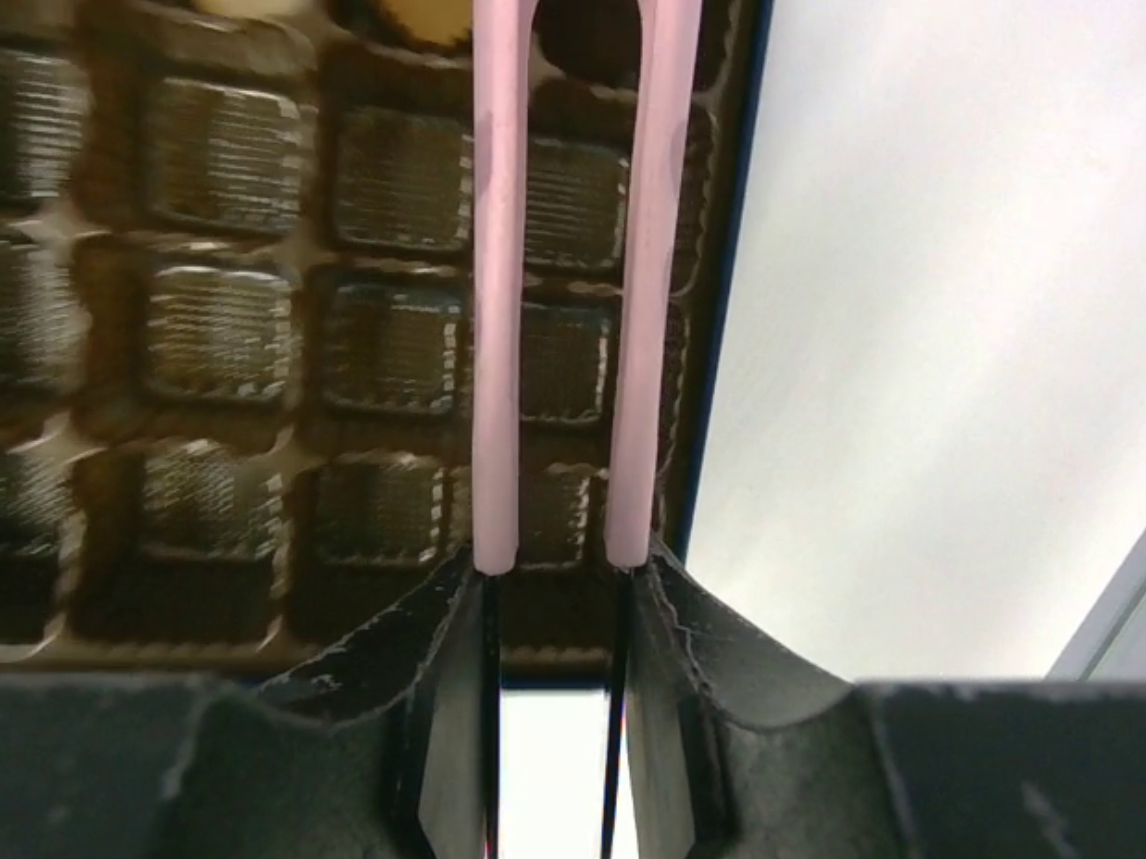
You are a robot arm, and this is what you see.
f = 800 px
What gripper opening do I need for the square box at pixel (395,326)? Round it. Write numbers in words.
Three centimetres.

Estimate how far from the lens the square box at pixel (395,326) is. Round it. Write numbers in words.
Eighteen centimetres.

